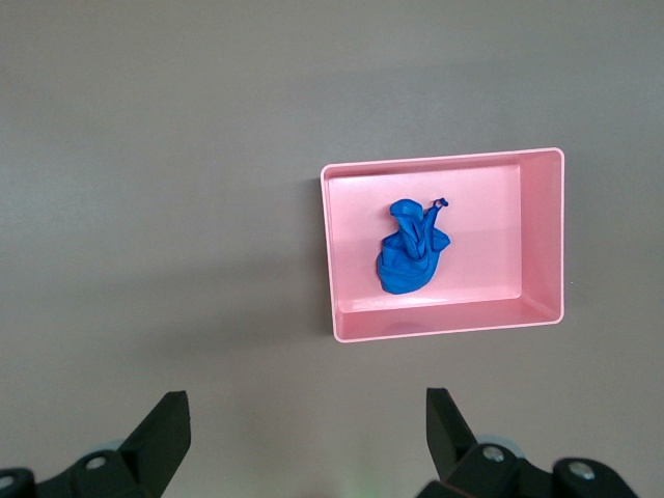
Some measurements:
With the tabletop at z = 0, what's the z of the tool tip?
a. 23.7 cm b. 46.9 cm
b. 46.9 cm
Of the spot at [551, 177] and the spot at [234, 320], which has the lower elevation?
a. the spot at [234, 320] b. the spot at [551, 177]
a. the spot at [234, 320]
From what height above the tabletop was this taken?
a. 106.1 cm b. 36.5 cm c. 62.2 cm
c. 62.2 cm
